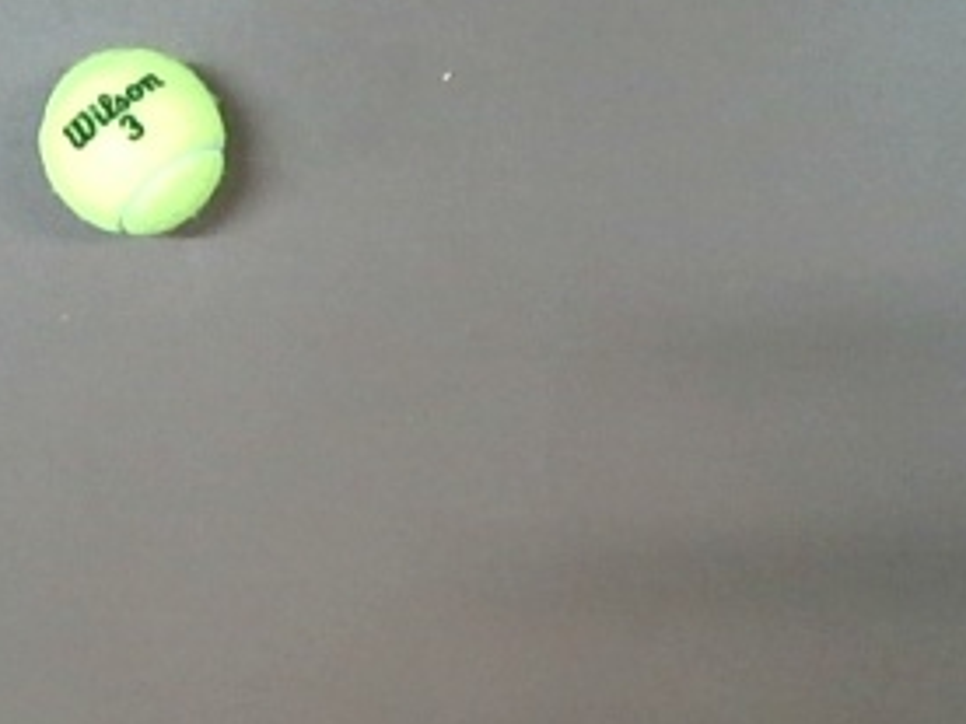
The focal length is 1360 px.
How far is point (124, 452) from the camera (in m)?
0.574
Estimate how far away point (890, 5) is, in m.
0.524
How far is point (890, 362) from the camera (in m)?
0.556
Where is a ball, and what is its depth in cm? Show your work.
Location: (131, 138)
Edges: (40, 143), (222, 143)
Apparent size = 222 - 40 = 182 px
Actual size ≈ 6.6 cm
Depth = focal length × actual size / apparent size = 1360 × 6.6 / 182 = 49.3 cm
